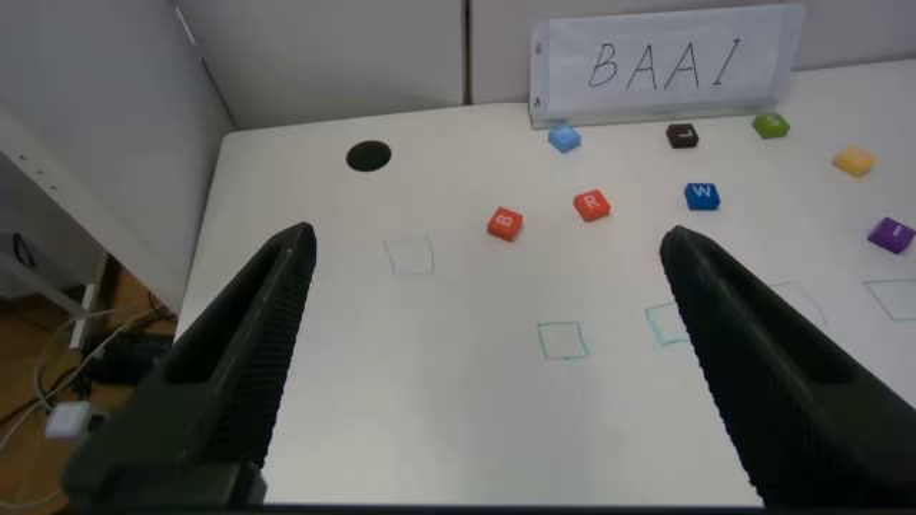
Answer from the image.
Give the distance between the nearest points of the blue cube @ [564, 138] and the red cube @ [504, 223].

13.0 centimetres.

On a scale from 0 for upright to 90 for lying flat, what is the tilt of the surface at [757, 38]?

29 degrees.

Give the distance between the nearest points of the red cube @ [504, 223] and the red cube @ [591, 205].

6.6 centimetres.

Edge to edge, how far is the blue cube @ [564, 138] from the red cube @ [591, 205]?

8.4 centimetres.

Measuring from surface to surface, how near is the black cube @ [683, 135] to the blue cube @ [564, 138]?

11.2 centimetres.

